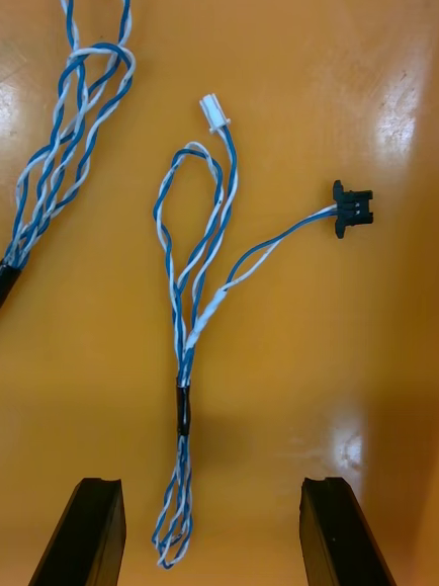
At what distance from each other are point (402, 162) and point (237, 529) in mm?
138

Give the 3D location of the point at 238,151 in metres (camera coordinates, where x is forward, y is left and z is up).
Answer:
(0.108, -0.005, 0.038)

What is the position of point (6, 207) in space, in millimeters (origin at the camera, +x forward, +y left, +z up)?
(110, 60, 24)

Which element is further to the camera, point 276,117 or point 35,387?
point 35,387

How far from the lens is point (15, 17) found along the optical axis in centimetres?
9.7

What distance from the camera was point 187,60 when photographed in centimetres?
10.1

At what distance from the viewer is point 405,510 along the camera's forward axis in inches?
5.87

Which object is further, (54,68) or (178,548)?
(178,548)

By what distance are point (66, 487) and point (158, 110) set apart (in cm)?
12.8

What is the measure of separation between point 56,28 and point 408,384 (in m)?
0.145

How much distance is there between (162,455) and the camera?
13.7 cm

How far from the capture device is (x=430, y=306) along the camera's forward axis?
0.409 ft

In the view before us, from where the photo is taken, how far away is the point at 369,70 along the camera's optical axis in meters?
0.104

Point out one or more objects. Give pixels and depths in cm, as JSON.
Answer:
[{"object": "yellow bin", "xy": [383, 93], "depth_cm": 10.6}]

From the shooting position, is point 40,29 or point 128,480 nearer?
point 40,29

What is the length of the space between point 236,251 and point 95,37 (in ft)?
0.214

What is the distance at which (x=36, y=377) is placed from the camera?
0.126 m

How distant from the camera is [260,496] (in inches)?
5.68
